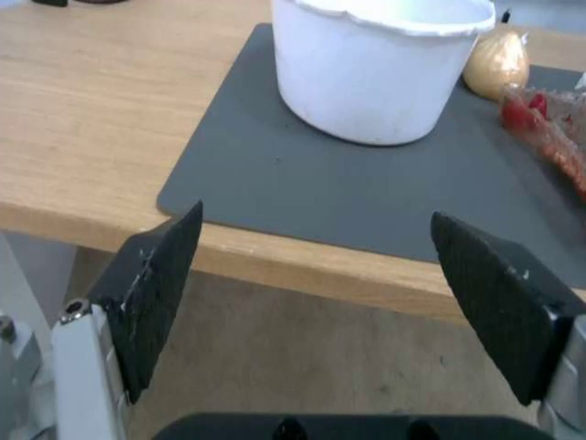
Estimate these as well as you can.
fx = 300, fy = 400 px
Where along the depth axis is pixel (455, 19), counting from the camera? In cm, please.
32.0
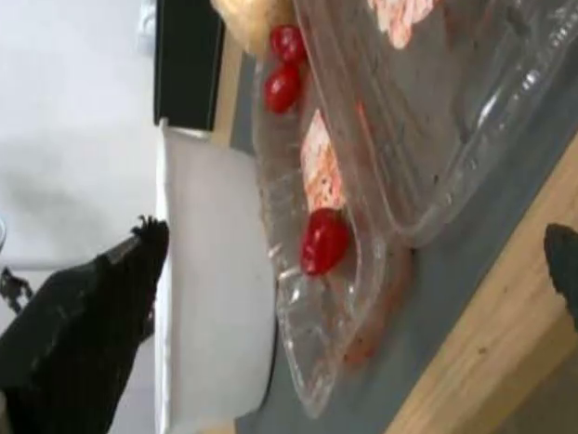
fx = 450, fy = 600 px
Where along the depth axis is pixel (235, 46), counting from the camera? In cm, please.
62.5
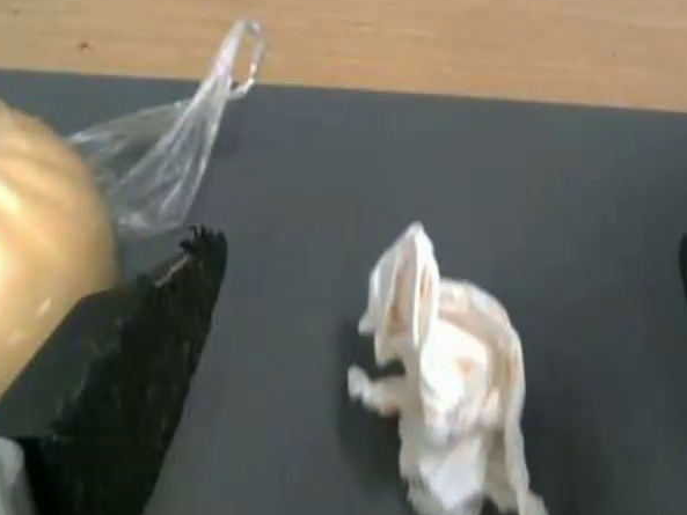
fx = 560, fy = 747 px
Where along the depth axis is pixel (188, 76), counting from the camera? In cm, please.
27.3
